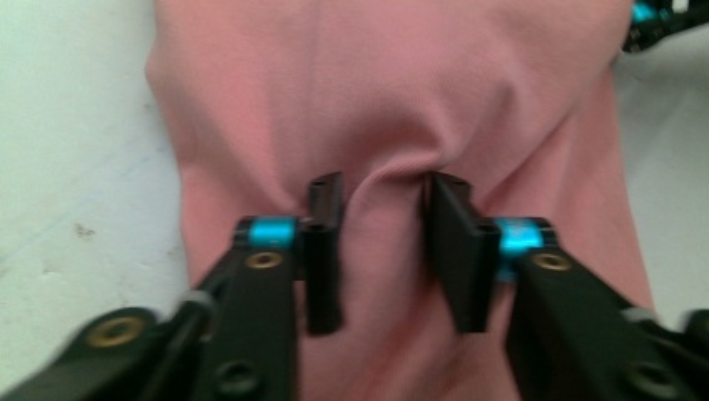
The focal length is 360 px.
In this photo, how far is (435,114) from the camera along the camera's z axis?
104 mm

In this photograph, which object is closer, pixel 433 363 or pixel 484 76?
pixel 433 363

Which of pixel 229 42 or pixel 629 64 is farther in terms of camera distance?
pixel 629 64

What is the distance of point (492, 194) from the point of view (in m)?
0.128

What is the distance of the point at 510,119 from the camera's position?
0.121 meters

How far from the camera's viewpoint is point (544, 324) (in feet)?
0.202

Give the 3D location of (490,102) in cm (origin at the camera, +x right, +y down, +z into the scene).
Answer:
(4.3, -3.0, 11.4)

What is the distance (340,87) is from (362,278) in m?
0.055

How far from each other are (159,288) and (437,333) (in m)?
0.085

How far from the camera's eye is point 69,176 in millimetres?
131

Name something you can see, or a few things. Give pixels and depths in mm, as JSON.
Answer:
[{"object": "fabric", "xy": [393, 101], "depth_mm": 101}]

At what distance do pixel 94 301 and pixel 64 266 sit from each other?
0.017 meters

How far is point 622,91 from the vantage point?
180 mm

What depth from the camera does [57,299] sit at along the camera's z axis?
110mm

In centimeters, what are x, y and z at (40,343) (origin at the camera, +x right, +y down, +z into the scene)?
(-9.0, 4.2, 10.4)

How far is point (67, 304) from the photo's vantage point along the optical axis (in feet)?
0.358

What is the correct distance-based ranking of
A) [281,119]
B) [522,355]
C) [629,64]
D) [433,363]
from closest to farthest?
[522,355], [433,363], [281,119], [629,64]

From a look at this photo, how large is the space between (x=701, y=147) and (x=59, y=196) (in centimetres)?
26.6
